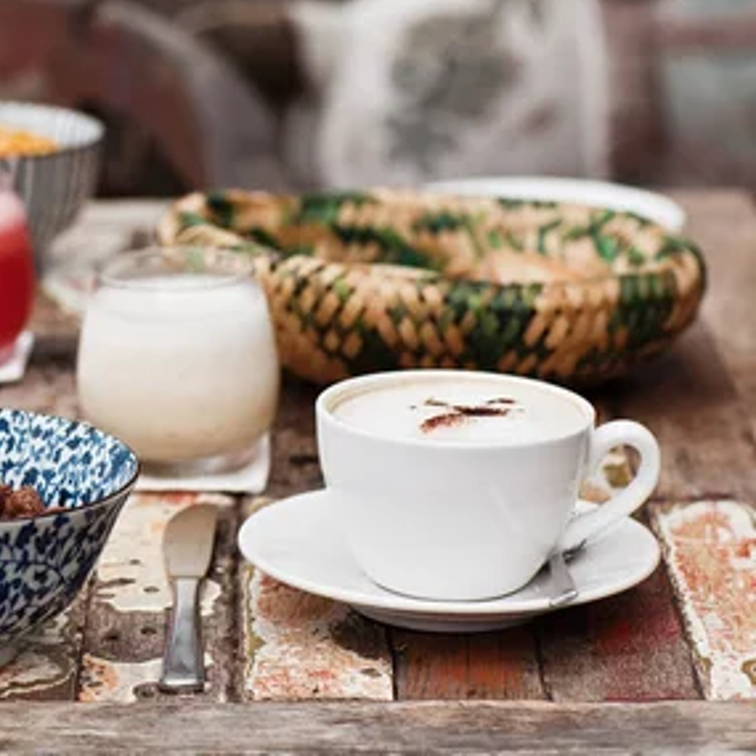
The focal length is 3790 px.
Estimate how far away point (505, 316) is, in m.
1.61
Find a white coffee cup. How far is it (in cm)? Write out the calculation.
Pixel: (468, 478)
Endpoints: (324, 476), (656, 481)
Apparent span = √((656 − 324)² + (481 − 476)²) = 332 px
Physical span ≈ 11.9 cm
Distance = focal length × physical span / apparent span = 3790 × 11.9 / 332 = 135.8 cm
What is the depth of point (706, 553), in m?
1.47
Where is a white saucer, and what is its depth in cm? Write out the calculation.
Pixel: (338, 576)
Endpoints: (242, 555), (640, 582)
Apparent span = √((640 − 242)² + (582 − 555)²) = 399 px
Physical span ≈ 14.7 cm
Distance = focal length × physical span / apparent span = 3790 × 14.7 / 399 = 139.6 cm
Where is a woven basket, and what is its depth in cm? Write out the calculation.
Pixel: (452, 282)
Endpoints: (160, 240), (696, 303)
Apparent span = √((696 − 160)² + (303 − 240)²) = 540 px
Physical span ≈ 23.3 cm
Distance = focal length × physical span / apparent span = 3790 × 23.3 / 540 = 163.5 cm
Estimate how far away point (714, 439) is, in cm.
161.7
